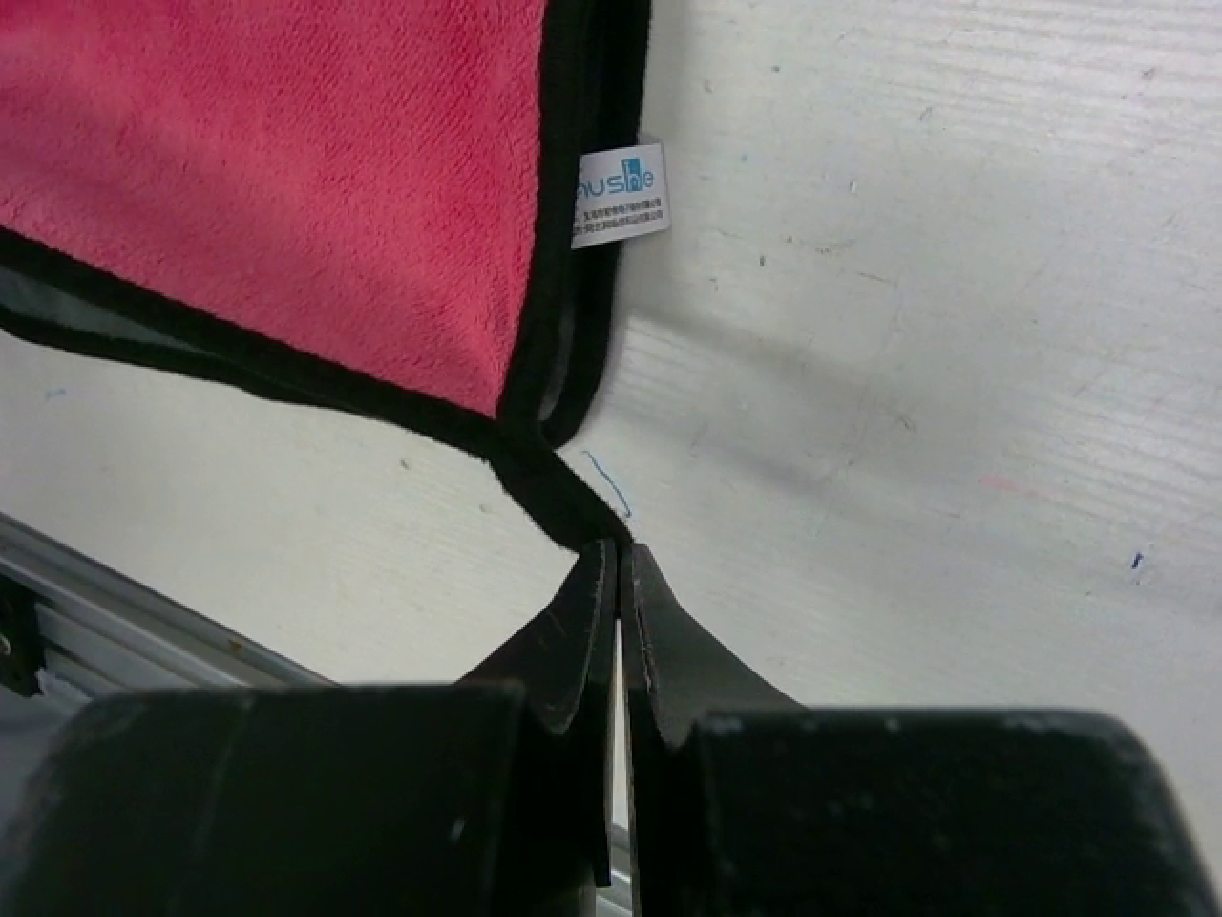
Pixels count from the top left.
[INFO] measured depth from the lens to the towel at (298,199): 21.0 cm.
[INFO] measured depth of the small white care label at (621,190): 18.3 cm.
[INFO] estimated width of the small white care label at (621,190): 2.2 cm.
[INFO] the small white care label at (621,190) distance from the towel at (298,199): 9.5 cm.
